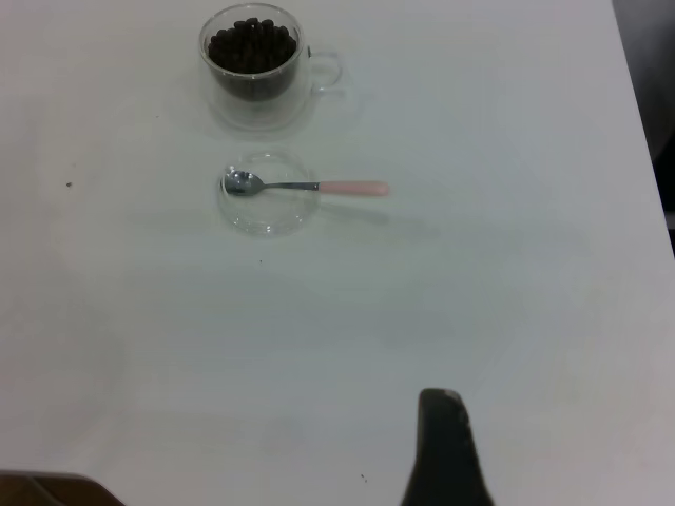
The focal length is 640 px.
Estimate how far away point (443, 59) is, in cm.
62.2
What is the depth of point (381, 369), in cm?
47.4
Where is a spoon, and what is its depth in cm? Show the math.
Pixel: (239, 183)
Edge pixels: (222, 180), (382, 195)
Size in pixels = √((382 − 222)² + (195 − 180)²) = 161 px
Real size ≈ 13.7 cm
Depth = focal length × real size ÷ size in pixels = 640 × 13.7 ÷ 161 = 54.5 cm
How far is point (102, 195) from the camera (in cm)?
54.2
